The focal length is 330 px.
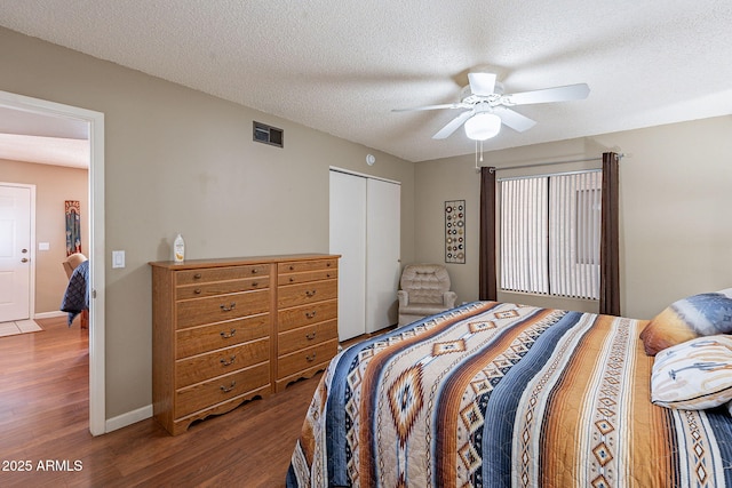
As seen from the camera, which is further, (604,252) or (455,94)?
(604,252)

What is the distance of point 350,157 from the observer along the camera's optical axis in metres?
4.14

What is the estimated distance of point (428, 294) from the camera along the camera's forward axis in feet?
15.1

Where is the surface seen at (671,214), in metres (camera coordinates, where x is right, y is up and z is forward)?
(3.12, 0.30, 3.39)

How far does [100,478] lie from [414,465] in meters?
1.78

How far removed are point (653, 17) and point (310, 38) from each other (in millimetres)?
1875

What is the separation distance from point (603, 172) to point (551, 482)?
356 centimetres

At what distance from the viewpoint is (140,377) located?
95.6 inches

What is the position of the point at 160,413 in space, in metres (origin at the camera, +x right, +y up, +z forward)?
(-1.45, -1.20, 2.35)

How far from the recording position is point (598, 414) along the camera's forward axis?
1.14 meters

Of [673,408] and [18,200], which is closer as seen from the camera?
[673,408]

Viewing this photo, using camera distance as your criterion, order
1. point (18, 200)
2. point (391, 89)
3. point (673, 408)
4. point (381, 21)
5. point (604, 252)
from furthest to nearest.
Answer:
point (18, 200) → point (604, 252) → point (391, 89) → point (381, 21) → point (673, 408)

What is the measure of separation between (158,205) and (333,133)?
2.03m

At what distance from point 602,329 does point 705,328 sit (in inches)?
21.0

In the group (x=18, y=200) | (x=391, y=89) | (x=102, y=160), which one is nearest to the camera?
(x=102, y=160)

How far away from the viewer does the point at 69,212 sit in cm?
543

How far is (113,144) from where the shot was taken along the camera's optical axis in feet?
7.50

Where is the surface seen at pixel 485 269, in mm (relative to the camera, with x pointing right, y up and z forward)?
(1585, -334, 4402)

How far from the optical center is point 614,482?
1003 mm

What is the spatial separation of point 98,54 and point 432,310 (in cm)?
392

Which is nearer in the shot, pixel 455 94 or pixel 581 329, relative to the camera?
pixel 581 329

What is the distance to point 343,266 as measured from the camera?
4.08 metres

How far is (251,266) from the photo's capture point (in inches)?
103
